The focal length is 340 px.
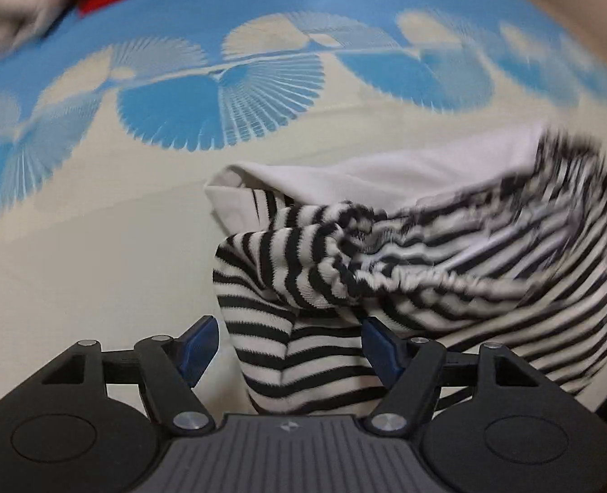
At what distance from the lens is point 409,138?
0.350m

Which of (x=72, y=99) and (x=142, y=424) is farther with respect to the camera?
(x=72, y=99)

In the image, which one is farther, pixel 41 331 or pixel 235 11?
pixel 235 11

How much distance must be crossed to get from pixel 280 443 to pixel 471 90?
52.0 centimetres

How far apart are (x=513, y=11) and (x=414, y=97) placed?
0.762 meters

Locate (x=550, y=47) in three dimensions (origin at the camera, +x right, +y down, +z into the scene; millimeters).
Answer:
(656, -521, 586)

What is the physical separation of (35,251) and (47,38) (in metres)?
0.581

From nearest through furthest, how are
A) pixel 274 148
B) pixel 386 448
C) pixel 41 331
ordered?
pixel 386 448 → pixel 41 331 → pixel 274 148

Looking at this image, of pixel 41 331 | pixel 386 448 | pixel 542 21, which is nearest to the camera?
pixel 386 448

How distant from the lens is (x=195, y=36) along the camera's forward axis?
0.438 meters

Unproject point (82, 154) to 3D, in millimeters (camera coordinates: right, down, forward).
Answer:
(-249, -103, 310)

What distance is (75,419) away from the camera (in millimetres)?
51

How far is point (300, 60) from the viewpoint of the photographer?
41.3 cm

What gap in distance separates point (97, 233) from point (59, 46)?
508mm

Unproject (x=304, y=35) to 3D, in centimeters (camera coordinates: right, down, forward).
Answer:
(0.3, -33.1, 45.3)

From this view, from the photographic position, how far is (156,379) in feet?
0.242

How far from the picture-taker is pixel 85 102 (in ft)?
1.157

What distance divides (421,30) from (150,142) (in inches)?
20.19

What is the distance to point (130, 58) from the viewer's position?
404 mm

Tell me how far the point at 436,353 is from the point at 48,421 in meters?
0.102

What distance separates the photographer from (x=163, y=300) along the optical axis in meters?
0.247

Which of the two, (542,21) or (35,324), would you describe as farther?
(542,21)

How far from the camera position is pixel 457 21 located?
555 millimetres
